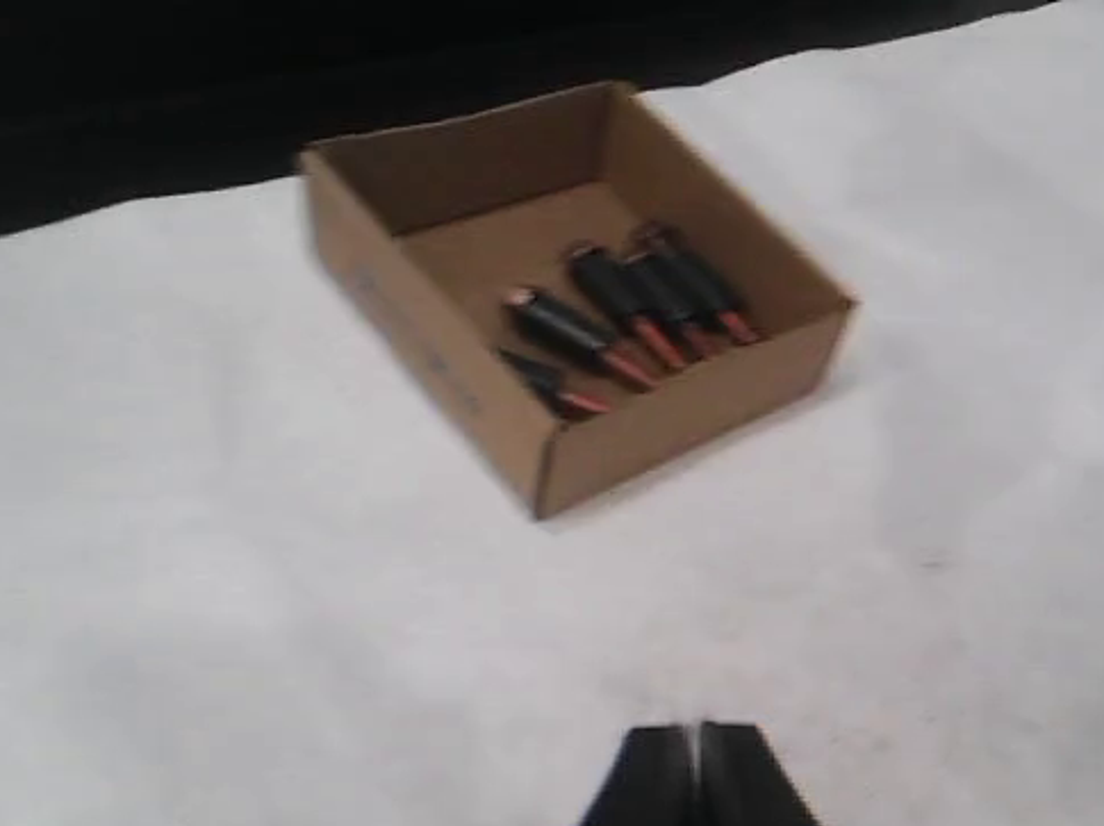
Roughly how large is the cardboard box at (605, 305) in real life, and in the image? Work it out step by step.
True size ≈ 16.0 cm
Endpoints: (447, 122), (716, 434)
Apparent size = √((716 − 447)² + (434 − 122)²) = 412 px
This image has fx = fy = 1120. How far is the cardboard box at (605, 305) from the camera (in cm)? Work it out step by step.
Distance = focal length × true size / apparent size = 1120 × 16.0 / 412 = 43.5 cm
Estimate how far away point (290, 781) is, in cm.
31.5
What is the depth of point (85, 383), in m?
0.382
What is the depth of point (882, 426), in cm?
45.7
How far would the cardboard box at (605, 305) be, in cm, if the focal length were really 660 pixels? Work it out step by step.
Distance = focal length × true size / apparent size = 660 × 16.0 / 412 = 25.6 cm
